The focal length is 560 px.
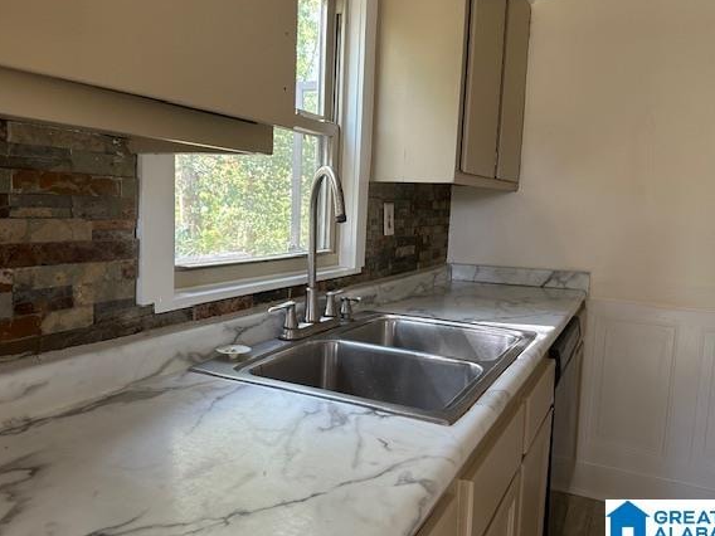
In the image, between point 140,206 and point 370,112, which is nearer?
point 140,206

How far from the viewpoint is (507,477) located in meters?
1.18

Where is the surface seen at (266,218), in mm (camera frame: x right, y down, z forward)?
(-259, -141, 1581)

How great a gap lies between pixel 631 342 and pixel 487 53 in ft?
4.50

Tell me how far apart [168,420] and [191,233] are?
0.56 metres

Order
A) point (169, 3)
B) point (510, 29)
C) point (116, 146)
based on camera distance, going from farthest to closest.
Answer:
1. point (510, 29)
2. point (116, 146)
3. point (169, 3)

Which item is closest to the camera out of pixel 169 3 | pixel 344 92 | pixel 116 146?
pixel 169 3

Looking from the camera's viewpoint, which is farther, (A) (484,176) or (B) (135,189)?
(A) (484,176)

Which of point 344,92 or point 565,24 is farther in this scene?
point 565,24

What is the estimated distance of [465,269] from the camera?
8.97 ft

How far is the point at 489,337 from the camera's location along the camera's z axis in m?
1.64

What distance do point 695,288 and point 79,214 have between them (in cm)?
231

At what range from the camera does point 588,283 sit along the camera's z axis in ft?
8.16

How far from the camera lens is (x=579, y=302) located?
2.24 meters

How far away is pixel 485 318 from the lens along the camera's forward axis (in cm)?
180

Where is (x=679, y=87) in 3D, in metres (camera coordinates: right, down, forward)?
(1.31, -0.74, 2.27)

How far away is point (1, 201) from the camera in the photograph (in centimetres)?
83

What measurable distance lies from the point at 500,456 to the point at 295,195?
96cm

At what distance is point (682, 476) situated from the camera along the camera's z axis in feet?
7.70

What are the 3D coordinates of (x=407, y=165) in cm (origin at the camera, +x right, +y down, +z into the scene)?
(17, -35, 188)

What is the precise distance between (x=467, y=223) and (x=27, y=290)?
2.15 m

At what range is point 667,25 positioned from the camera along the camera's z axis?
89.3 inches

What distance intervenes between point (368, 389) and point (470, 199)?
1.54 metres
